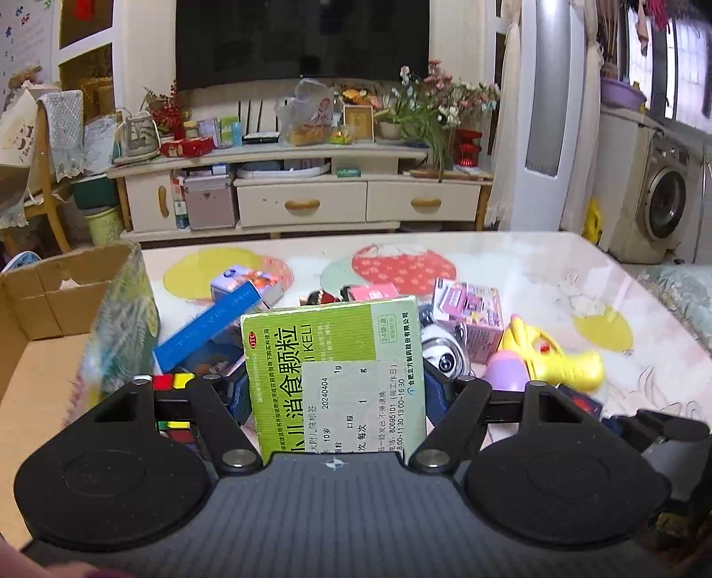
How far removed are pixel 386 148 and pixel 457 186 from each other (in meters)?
0.355

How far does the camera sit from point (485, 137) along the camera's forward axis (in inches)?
57.18

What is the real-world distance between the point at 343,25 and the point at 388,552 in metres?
1.679

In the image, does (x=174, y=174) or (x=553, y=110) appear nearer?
(x=553, y=110)

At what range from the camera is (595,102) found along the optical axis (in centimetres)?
90.3

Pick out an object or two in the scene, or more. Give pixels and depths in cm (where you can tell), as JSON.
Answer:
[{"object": "blue flat box", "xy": [209, 329]}, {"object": "open cardboard box", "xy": [58, 302]}, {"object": "green medicine box", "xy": [333, 374], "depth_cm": 11.4}]

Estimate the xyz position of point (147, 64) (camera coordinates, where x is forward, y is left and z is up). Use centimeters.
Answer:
(124.7, 102.0, 115.3)

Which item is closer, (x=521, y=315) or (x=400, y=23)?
(x=521, y=315)

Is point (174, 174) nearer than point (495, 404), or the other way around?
point (495, 404)

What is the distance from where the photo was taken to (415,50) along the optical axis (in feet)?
4.082

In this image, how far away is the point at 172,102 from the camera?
1.354 m

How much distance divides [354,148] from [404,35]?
65.1 cm

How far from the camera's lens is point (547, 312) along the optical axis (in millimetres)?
356

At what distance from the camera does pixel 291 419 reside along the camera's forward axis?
113 mm

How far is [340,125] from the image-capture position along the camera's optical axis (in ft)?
4.409

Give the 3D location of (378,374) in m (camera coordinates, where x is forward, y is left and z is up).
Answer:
(0.114, -0.014, -0.033)

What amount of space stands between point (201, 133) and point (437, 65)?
1174 mm

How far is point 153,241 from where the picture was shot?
1.486 m
